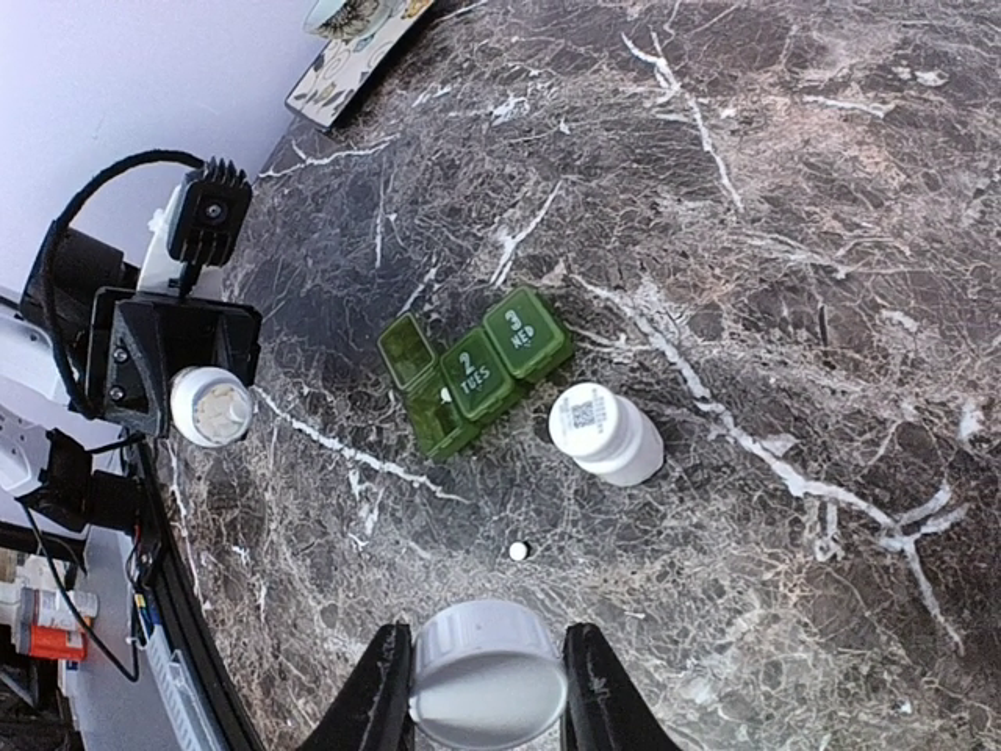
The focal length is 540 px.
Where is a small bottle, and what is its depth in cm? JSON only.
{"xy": [607, 434], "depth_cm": 16.7}
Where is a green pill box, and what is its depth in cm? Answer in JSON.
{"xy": [477, 368], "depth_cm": 24.4}
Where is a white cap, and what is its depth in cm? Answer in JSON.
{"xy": [488, 686], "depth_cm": 8.0}
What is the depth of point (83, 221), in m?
0.51
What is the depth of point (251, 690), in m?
0.31
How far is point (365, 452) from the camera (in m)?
0.31
